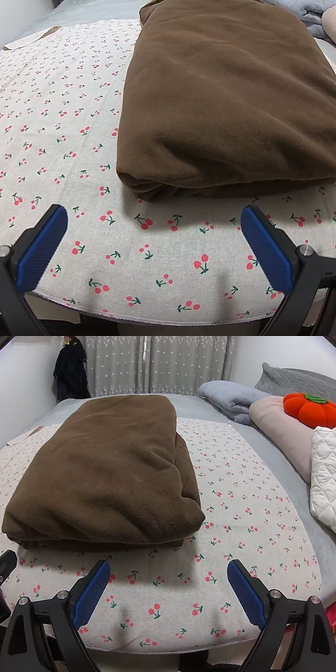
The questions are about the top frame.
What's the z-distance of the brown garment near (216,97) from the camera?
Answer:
0.161 m
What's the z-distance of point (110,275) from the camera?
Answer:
0.156 m
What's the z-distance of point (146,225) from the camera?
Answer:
0.183 m
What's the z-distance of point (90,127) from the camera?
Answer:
0.253 m
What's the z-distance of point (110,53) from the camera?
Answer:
0.373 m
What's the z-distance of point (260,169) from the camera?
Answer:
0.150 m
